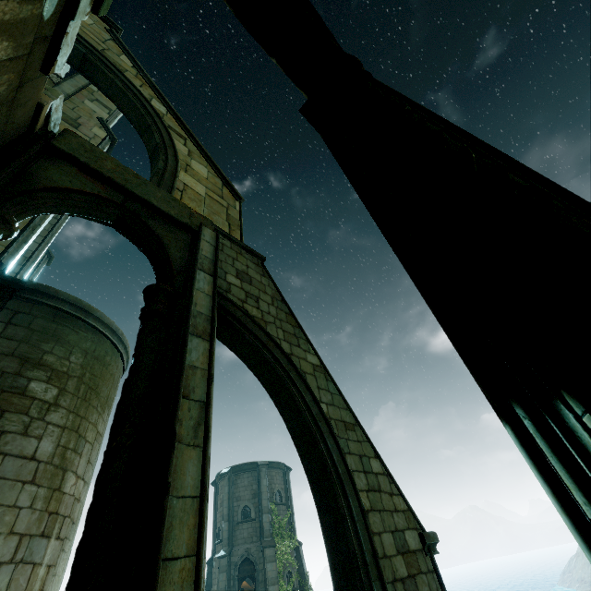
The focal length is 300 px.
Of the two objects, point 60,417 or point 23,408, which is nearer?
point 23,408

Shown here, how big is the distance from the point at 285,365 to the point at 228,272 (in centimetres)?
227

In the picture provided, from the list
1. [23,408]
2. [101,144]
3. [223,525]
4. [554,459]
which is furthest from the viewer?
[223,525]

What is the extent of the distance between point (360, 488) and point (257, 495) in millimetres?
24092

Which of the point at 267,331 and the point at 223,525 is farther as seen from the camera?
the point at 223,525

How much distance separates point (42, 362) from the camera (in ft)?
22.5

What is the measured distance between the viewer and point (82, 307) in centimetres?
814

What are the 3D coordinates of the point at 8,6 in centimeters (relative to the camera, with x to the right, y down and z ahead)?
(-256, -258, 264)

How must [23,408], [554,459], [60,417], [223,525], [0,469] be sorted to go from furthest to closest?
[223,525]
[60,417]
[23,408]
[0,469]
[554,459]

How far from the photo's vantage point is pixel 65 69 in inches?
1083

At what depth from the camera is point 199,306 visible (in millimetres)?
4957

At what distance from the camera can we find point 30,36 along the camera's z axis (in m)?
3.22

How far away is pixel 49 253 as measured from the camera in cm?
1736

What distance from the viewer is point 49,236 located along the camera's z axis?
13281 mm

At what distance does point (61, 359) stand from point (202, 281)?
4773mm

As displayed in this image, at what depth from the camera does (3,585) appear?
491 centimetres

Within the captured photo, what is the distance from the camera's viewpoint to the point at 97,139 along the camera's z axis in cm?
1280

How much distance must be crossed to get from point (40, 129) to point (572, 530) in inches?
288

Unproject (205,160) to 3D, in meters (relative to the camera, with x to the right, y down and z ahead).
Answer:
(-2.72, -4.09, 8.94)

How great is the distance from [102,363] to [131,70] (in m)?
8.76

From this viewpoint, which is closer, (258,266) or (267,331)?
(267,331)

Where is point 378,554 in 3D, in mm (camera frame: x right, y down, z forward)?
(1290, 4044, 4613)

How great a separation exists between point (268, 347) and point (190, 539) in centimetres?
326
